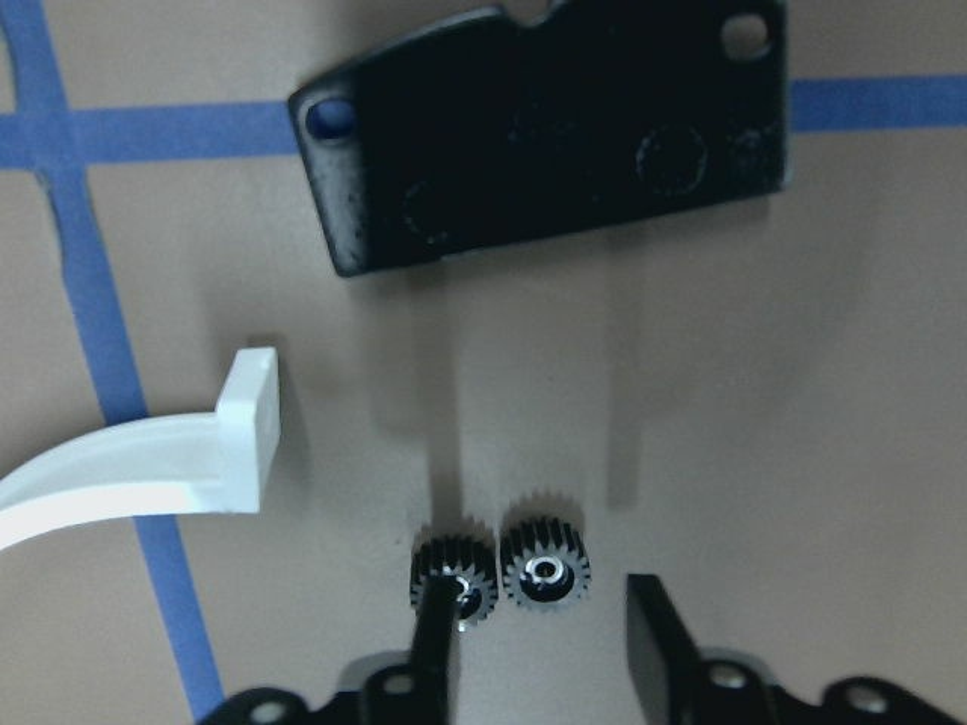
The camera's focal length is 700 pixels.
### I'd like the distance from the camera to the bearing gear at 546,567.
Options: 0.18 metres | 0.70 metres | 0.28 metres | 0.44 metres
0.18 metres

